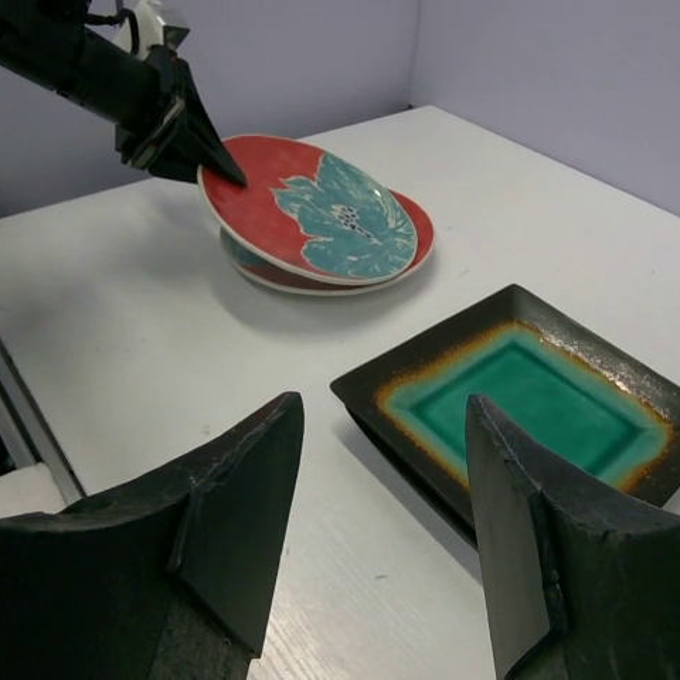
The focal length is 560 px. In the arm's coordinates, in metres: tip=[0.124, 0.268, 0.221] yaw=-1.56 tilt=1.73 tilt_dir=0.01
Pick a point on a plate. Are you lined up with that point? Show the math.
Plate: pixel (313, 216)
Spot straight below the gripper: (381, 678)
Gap right in the image: about -0.079 m
Gap up in the image: about 0.388 m
Image right, in the arm's axes = (cos(yaw), sin(yaw)) = (cos(-1.56), sin(-1.56)) = (0.011, -1.000)
Image up, in the arm's axes = (-sin(yaw), cos(yaw)) = (1.000, 0.011)
Move = gap right * image right + gap up * image up = -0.079 * (0.011, -1.000) + 0.388 * (1.000, 0.011) = (0.387, 0.083) m
Goal = tip + move = (0.124, 0.268) + (0.387, 0.083) = (0.511, 0.351) m
Distance to move = sqrt(0.387^2 + 0.083^2) = 0.396 m
Lined up (within 0.02 m)? 0.396 >= 0.02, so no
